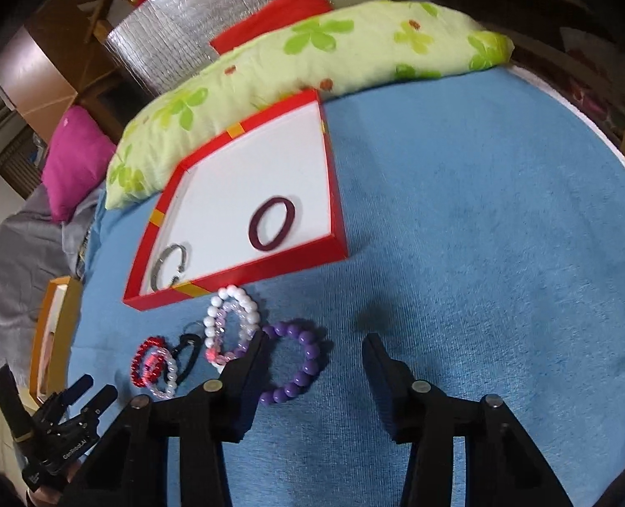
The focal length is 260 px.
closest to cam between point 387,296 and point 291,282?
point 387,296
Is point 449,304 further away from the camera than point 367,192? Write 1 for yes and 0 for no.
0
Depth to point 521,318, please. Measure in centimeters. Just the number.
10.7
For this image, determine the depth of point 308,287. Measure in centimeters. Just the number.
17.9
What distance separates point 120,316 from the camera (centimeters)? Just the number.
28.5
